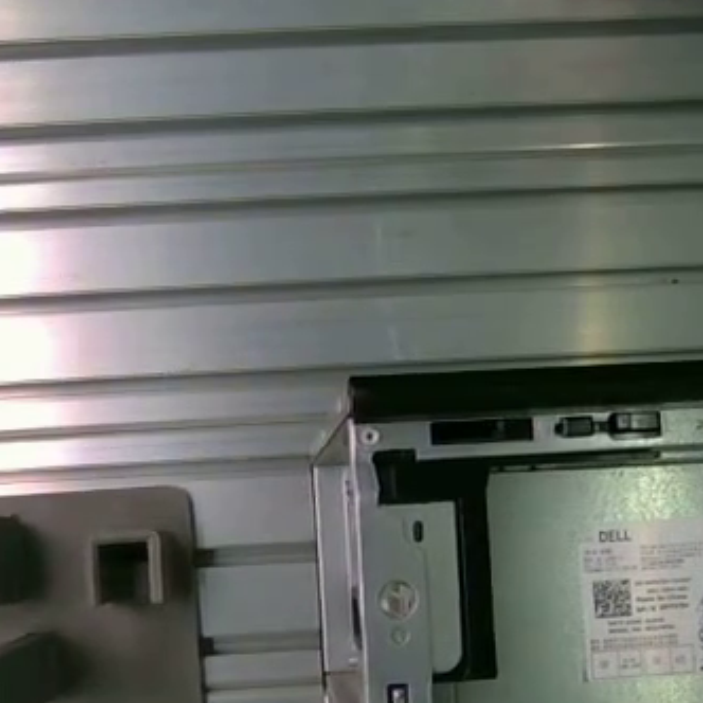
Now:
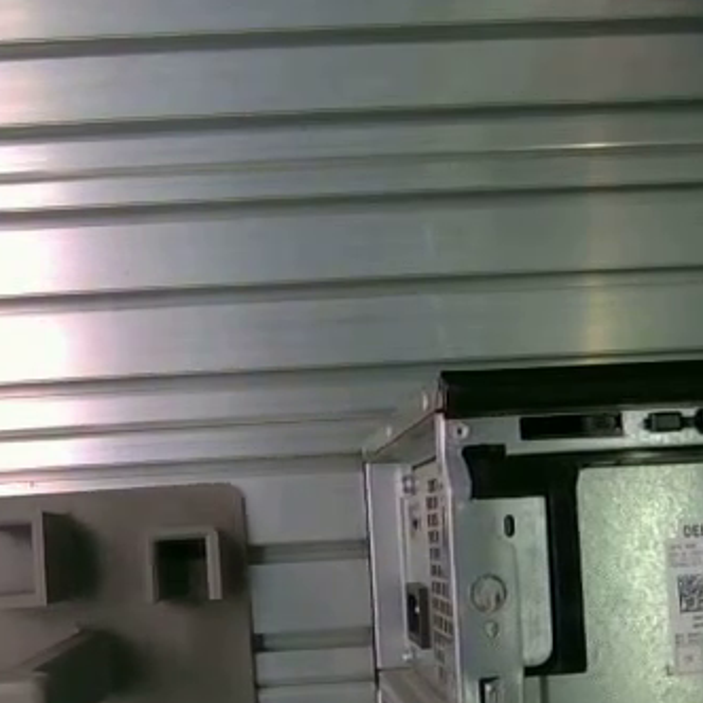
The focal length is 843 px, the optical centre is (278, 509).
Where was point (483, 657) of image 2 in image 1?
[391, 663]
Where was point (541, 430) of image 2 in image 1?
[451, 435]
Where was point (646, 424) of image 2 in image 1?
[558, 429]
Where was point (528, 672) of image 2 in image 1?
[438, 678]
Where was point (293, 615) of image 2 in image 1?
[242, 618]
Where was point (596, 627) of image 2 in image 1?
[507, 633]
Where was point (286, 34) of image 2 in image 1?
[237, 37]
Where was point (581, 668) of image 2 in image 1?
[491, 674]
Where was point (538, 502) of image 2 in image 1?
[448, 508]
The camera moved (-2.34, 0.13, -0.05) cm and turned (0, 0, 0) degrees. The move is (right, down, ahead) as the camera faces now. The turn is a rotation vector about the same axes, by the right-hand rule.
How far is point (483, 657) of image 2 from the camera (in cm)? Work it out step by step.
Match in image 1: (391, 663)
Lens distortion: small
Corrected for the turn = (391, 663) rotated by (0, 0, 0) degrees = (391, 663)
Shift in x = 391 − 483 = -92 px
Pixels from centre = 391 − 278 = 113 px
Depth = (focal length × move right − pixels from centre × move ahead) / shift = (843 × (-2.34) − 113 × (-0.05)) / (-92) = (-1972.62 − (-5.65)) / (-92) = -1966.97 / (-92) = 21.4 cm
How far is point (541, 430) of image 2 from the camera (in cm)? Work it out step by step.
Match in image 1: (451, 435)
Lens distortion: small
Corrected for the turn = (451, 435) rotated by (0, 0, 0) degrees = (451, 435)
Shift in x = 451 − 541 = -90 px
Pixels from centre = 451 − 278 = 173 px
Depth = (focal length × move right − pixels from centre × move ahead) / shift = (843 × (-2.34) − 173 × (-0.05)) / (-90) = (-1972.62 − (-8.65)) / (-90) = -1963.97 / (-90) = 21.8 cm
